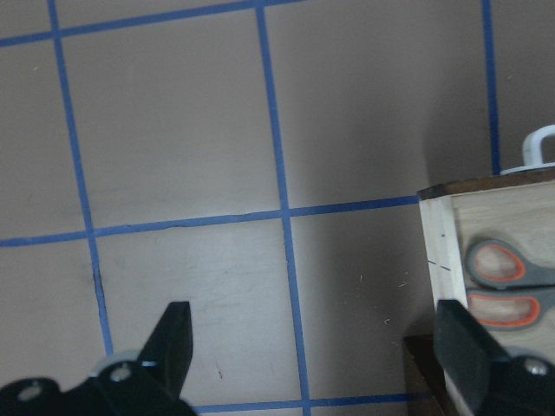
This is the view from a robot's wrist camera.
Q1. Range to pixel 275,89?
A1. Somewhere near 0.468 m.

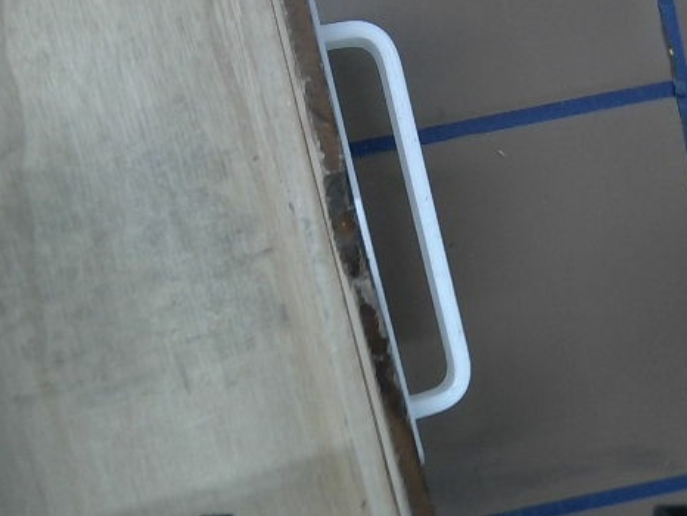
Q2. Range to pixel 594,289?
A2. Somewhere near 0.413 m.

